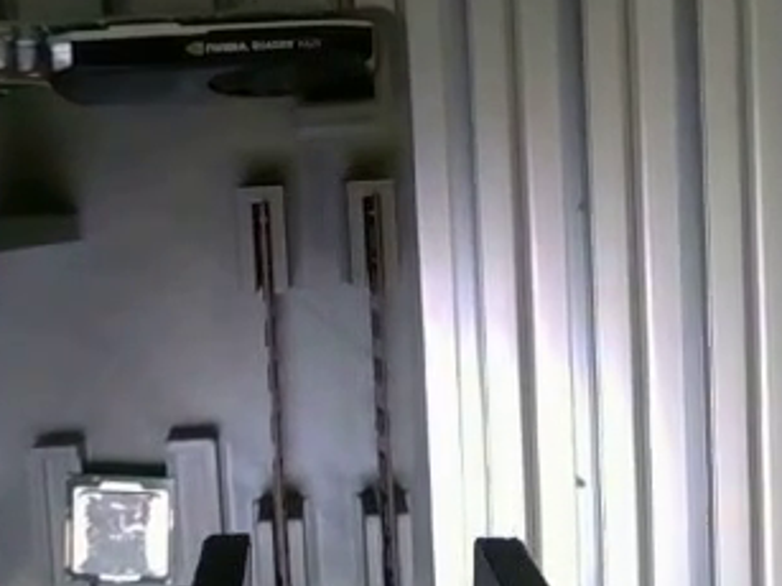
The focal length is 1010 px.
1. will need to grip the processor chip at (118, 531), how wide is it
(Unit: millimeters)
36
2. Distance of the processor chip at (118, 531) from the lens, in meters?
0.343
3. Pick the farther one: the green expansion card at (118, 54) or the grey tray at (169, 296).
grey tray
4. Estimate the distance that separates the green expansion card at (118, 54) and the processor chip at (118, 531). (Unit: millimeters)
166
